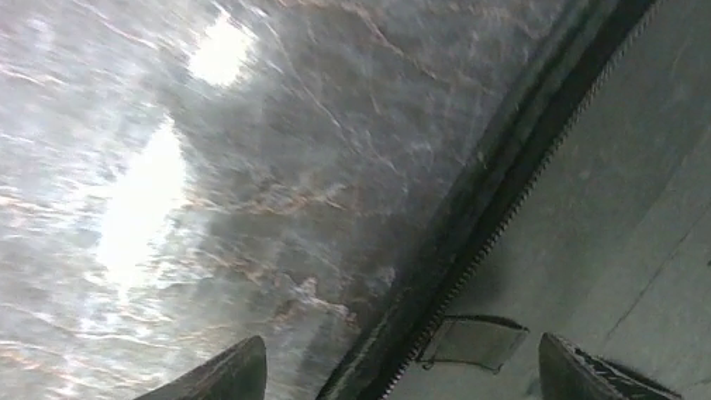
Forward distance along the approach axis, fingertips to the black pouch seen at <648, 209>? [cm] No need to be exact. roughly 5 cm
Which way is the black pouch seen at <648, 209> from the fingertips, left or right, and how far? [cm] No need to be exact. right 8 cm
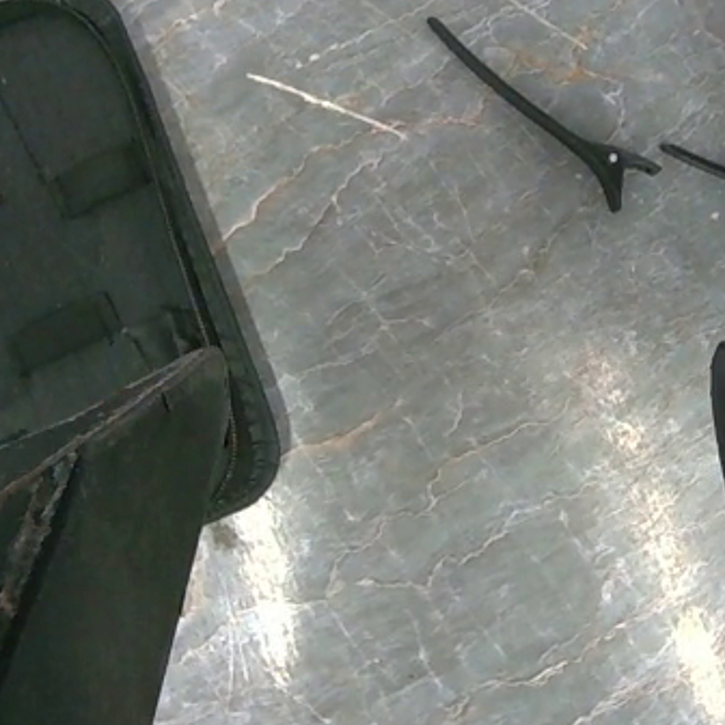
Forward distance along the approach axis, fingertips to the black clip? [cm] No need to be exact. roughly 18 cm
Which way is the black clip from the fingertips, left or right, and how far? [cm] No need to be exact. right 6 cm
